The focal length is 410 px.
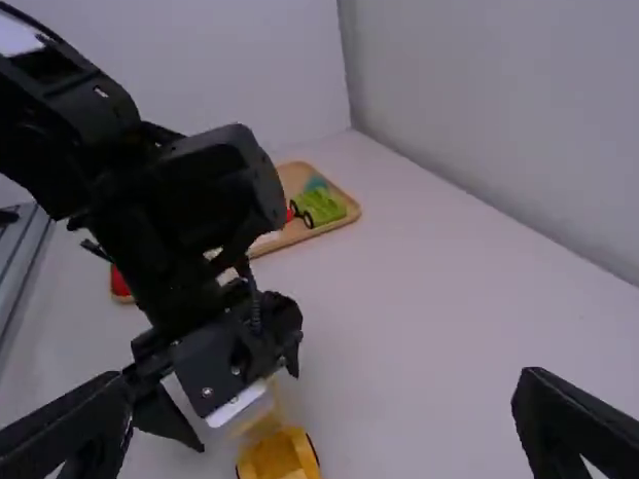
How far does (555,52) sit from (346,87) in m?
0.53

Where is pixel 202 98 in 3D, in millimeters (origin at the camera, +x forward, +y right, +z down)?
(823, -239, -288)

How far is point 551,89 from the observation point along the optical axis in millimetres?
474

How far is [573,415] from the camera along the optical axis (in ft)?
0.24

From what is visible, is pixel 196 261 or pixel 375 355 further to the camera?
pixel 375 355

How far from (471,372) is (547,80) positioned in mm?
353

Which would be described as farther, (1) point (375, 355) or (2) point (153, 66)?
(2) point (153, 66)

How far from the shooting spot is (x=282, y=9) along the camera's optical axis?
80.1 cm

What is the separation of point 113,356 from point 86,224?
0.26m

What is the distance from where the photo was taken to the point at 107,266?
616 millimetres

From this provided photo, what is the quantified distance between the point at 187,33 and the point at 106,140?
640 mm

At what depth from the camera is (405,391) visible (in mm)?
361

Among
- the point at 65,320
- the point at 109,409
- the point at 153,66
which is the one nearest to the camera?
the point at 109,409

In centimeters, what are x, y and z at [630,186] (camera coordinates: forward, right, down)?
(42.1, 32.8, -5.6)

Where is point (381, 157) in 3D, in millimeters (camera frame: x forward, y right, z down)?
(806, 123, -163)

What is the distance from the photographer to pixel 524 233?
530mm

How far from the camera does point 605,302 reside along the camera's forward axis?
1.356ft

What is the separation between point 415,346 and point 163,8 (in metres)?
0.72

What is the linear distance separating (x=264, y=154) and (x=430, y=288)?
0.28 metres

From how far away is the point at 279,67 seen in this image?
85.1cm

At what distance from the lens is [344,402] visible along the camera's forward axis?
0.36m

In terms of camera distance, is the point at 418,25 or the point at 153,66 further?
the point at 153,66

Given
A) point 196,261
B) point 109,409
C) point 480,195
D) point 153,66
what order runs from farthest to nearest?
point 153,66 → point 480,195 → point 196,261 → point 109,409
